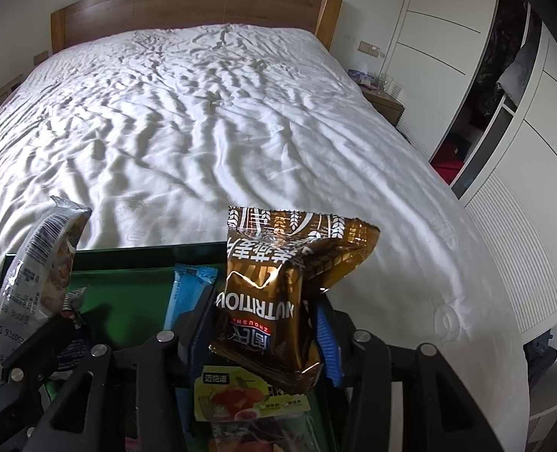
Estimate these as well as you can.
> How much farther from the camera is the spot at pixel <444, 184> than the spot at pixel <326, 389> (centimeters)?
22.0 cm.
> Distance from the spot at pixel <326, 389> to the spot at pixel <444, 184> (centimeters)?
40.7 cm.
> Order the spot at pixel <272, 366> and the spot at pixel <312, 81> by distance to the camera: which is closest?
The spot at pixel <272, 366>.
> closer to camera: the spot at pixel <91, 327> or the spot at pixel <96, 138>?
The spot at pixel <91, 327>.
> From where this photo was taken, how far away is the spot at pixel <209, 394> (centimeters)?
10.9 cm.
